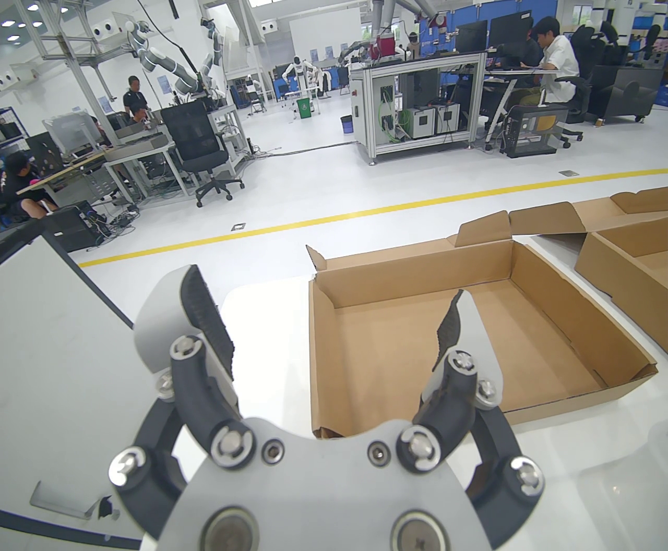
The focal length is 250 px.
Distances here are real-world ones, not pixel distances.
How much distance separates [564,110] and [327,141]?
10.017ft

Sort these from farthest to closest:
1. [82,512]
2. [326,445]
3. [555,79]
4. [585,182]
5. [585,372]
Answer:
[555,79]
[585,182]
[82,512]
[585,372]
[326,445]

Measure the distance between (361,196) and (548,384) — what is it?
2.329 metres

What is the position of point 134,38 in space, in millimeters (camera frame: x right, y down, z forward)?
(-2173, -2733, 2527)

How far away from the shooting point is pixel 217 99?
358.5 centimetres

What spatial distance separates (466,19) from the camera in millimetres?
2916

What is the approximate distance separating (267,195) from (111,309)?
2.555m

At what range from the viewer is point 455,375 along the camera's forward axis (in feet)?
0.254

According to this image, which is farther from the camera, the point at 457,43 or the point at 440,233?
the point at 457,43

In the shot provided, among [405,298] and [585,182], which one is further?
[585,182]

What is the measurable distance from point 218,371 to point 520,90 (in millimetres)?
3728

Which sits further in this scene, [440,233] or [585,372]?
[440,233]

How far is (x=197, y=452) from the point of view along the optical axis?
271 millimetres

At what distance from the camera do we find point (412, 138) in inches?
111.89

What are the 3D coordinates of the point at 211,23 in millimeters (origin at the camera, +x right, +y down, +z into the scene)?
(-1661, -3710, 3329)

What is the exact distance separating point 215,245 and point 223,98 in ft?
10.171

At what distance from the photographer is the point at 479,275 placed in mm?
388

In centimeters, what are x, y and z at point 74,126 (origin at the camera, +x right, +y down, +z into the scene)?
(-318.8, -194.1, 287.5)

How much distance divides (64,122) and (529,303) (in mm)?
4680

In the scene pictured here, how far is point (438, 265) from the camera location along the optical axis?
384 millimetres

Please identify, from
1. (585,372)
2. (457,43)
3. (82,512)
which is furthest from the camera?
(457,43)

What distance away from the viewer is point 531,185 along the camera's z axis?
202.0 cm

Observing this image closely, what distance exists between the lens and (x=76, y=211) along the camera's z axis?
2378 millimetres
